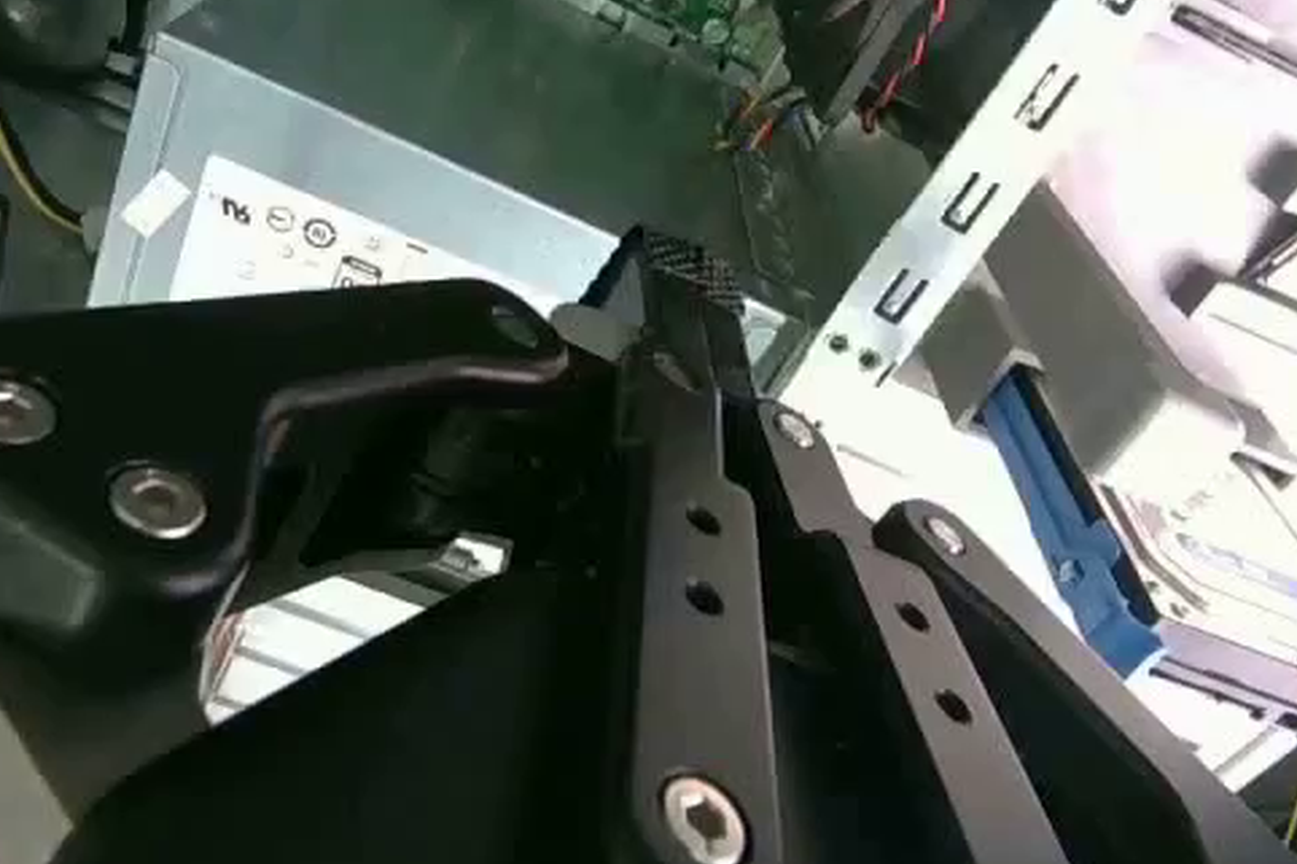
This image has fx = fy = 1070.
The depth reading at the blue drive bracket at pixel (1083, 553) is 297 millimeters.
